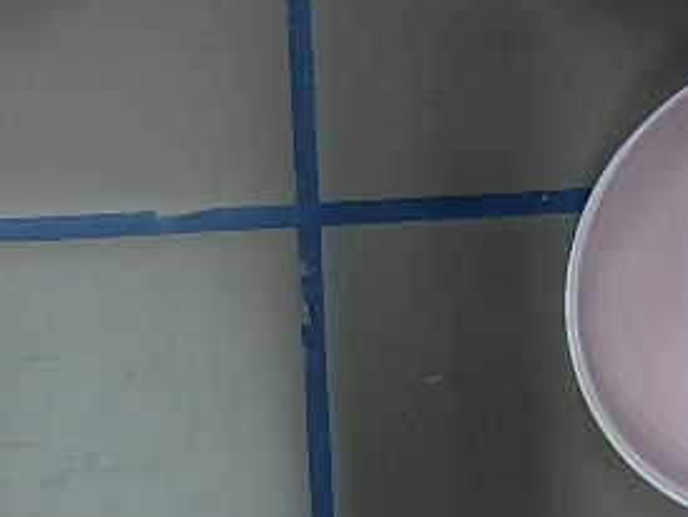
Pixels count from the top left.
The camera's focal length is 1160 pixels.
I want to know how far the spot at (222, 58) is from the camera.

495 millimeters

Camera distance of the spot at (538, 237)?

508 millimeters

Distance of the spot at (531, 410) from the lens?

514 millimeters

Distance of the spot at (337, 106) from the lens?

499 millimeters

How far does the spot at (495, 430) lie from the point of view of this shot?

513 millimeters

